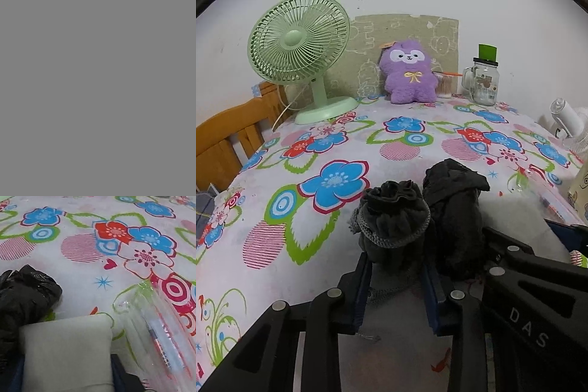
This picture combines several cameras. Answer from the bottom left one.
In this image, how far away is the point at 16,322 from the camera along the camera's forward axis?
0.352 feet

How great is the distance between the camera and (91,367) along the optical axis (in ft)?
0.31

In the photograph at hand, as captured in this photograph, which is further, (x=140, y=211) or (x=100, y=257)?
(x=140, y=211)

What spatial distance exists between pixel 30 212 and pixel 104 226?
0.14m

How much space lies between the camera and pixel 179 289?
183mm

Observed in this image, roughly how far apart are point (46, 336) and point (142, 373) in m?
0.07

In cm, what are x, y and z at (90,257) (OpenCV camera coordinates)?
(-0.7, -4.1, 20.6)

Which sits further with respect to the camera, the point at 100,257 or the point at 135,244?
the point at 135,244

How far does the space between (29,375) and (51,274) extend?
4.45 inches

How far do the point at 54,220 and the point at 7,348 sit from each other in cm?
22.7

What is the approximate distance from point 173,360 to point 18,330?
0.10 meters

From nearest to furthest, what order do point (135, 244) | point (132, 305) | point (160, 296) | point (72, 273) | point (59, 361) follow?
point (59, 361), point (160, 296), point (132, 305), point (72, 273), point (135, 244)

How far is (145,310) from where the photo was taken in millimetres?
131

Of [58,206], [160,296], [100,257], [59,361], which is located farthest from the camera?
[58,206]

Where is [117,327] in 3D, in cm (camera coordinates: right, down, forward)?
(1.6, 2.7, 14.6)

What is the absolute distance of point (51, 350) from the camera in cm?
10.1

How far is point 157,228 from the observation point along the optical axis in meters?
0.27

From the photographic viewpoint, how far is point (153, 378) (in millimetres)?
119

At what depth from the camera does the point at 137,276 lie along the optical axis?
18.9cm

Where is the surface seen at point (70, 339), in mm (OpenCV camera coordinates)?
(-16, 27, 106)

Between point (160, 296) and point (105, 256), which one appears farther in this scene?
point (105, 256)

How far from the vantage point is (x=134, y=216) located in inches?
11.67

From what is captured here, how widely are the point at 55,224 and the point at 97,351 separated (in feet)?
0.71
